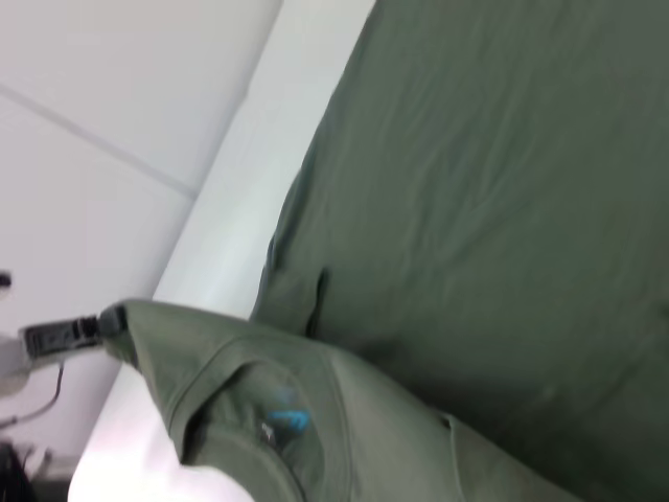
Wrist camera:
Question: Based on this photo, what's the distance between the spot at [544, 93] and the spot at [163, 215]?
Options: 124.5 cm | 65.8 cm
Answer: 65.8 cm

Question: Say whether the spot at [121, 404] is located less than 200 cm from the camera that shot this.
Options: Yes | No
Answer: Yes

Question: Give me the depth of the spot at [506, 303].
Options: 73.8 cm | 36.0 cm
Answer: 36.0 cm

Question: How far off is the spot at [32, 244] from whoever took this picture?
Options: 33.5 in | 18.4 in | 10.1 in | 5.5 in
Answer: 33.5 in

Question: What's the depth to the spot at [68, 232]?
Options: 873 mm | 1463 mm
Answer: 873 mm

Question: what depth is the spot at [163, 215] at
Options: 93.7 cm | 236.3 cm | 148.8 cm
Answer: 93.7 cm

